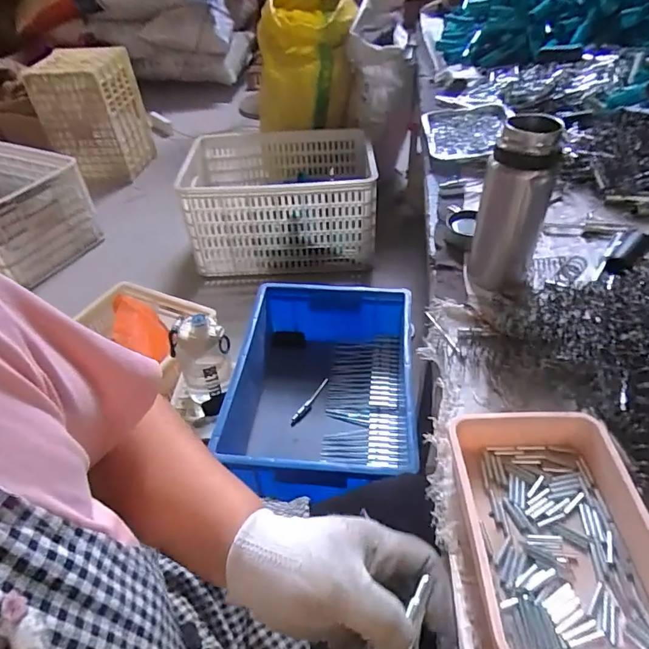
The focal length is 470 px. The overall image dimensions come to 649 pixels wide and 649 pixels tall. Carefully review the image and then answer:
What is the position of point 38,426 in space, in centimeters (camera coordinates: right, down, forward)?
(-14.2, 5.1, 23.4)

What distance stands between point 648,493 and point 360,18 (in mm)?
1827

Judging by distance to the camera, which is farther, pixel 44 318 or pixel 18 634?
pixel 44 318

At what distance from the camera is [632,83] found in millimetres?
1000

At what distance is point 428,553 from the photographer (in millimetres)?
300

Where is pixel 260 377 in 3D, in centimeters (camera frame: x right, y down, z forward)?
(-12.7, 10.5, 93.6)

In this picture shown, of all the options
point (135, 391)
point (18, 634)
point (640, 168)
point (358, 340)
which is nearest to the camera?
point (18, 634)

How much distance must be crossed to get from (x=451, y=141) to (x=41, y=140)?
1.955 meters

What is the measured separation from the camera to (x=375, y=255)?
5.713 feet

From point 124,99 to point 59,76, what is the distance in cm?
28.2

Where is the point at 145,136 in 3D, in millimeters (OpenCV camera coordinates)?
(-927, -974, 2444)

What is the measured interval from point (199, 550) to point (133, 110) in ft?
8.200

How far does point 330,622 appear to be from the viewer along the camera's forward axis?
265 millimetres

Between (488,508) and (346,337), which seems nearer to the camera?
(488,508)

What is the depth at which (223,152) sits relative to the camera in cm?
180.0

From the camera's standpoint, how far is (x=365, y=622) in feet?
0.839

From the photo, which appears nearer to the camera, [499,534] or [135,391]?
[135,391]

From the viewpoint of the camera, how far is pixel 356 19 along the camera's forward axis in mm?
1688

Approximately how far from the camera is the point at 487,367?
0.537 metres

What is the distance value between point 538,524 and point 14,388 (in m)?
0.397

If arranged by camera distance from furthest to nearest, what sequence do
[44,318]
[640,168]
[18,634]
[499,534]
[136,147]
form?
1. [136,147]
2. [640,168]
3. [499,534]
4. [44,318]
5. [18,634]

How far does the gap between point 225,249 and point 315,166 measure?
514mm

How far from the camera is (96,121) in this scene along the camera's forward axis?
7.052 ft
